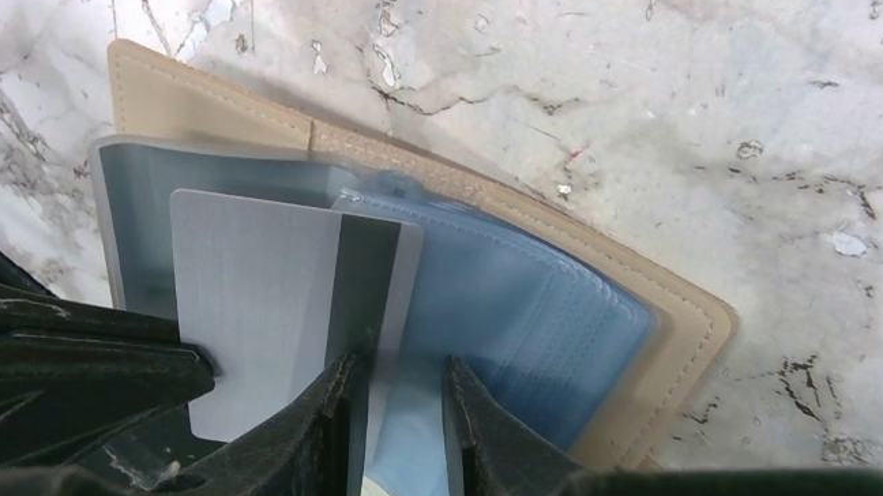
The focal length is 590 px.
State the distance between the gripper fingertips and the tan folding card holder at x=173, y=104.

From the fingertips, the distance to the tan folding card holder at x=173, y=104 comes to 8.9 centimeters.

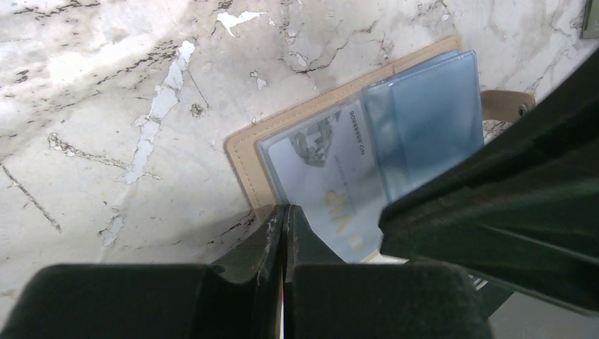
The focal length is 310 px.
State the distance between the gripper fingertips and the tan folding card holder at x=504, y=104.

From the fingertips, the distance to the tan folding card holder at x=504, y=104 comes to 17.7 centimeters.

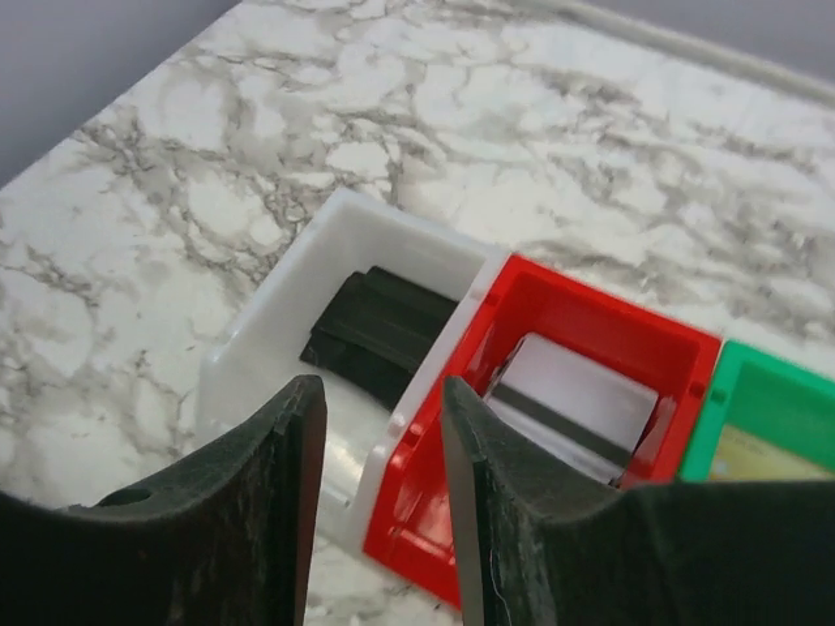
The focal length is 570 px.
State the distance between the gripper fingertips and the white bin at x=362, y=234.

From the fingertips, the distance to the white bin at x=362, y=234 comes to 23.8 centimeters.

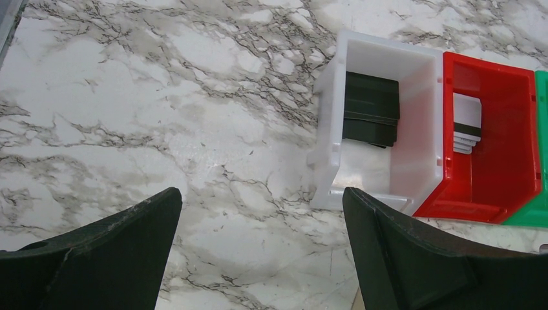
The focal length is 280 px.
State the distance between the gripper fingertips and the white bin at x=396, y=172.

From the fingertips, the distance to the white bin at x=396, y=172 comes to 24.3 centimeters.

